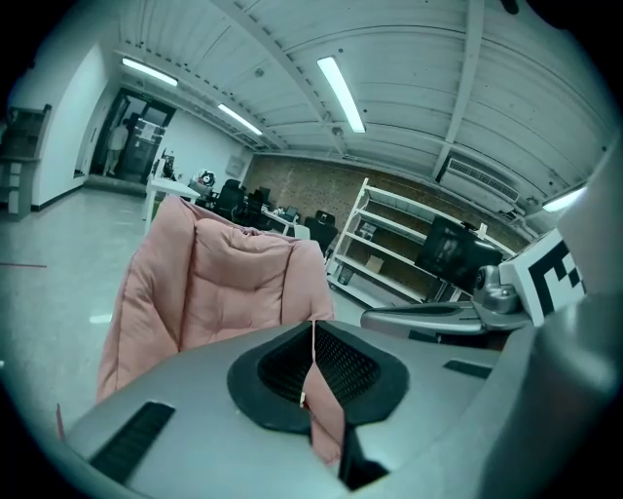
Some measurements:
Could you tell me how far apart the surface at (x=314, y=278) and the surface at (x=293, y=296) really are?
0.11 m
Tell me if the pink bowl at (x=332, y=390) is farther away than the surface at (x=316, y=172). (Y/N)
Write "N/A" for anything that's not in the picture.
N/A
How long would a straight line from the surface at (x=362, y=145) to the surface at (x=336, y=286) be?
2.97 m
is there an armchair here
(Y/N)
Y
